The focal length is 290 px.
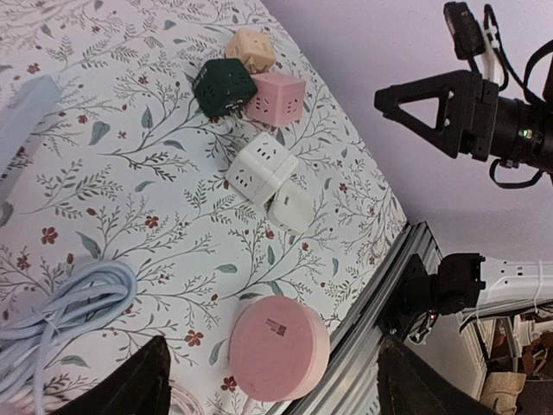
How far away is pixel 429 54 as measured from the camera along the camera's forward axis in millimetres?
458

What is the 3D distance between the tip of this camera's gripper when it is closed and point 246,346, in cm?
19.0

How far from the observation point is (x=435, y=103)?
494 mm

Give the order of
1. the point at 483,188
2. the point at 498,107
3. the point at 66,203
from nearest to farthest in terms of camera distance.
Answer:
the point at 498,107 → the point at 66,203 → the point at 483,188

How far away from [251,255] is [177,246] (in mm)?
87

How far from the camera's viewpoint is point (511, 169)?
45.4 cm

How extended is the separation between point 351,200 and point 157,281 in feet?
1.098

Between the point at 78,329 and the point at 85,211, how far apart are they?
0.112m

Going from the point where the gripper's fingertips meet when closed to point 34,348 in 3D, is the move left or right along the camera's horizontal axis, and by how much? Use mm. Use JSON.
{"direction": "left", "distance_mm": 174}

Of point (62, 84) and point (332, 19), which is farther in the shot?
point (332, 19)

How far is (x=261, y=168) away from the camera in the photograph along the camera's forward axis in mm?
308

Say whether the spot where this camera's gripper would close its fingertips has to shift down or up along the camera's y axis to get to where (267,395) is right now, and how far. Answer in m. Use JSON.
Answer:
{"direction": "down", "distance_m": 0.119}

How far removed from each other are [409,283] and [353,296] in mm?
133

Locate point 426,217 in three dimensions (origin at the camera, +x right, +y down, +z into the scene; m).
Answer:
(0.355, 0.033, 0.624)

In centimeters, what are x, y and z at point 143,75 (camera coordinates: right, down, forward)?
(-16.5, -16.2, 32.5)

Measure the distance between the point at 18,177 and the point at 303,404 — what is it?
1.304ft

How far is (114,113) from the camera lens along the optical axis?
0.288 meters

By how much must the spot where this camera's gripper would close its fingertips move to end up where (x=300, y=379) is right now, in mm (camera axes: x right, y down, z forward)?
(22, 94, 122)

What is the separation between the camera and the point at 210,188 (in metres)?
0.331

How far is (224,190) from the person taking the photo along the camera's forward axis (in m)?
0.342

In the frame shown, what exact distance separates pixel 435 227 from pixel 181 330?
597 mm

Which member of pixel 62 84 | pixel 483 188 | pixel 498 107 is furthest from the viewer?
pixel 483 188

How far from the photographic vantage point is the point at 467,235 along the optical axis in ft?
1.899

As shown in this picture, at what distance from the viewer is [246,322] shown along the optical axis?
27.2 centimetres

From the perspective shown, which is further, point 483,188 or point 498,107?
point 483,188

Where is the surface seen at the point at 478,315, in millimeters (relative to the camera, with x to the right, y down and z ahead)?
(521, 285, 591)
